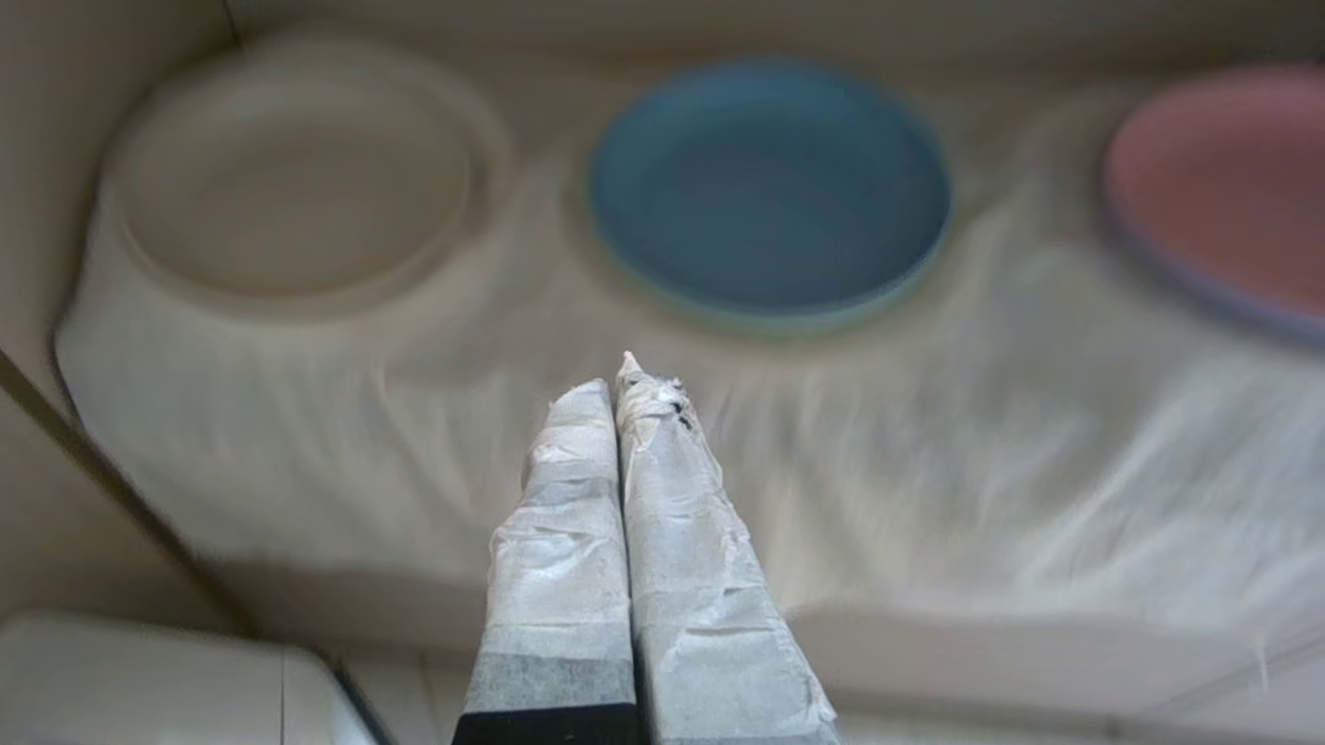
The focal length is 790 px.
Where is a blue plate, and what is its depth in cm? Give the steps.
Location: (771, 196)
Edge pixels: (598, 148), (939, 239)
Span in the image = sqrt((939 - 598)**2 + (239 - 148)**2) = 353 px
Real span ~ 19.1 cm
Distance from the camera = focal length * real span / span in the image = 790 * 19.1 / 353 = 42.7 cm
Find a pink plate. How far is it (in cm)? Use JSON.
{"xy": [1214, 160], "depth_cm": 44.3}
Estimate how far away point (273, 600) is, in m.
0.668
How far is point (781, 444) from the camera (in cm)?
40.8
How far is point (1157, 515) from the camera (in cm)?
42.0
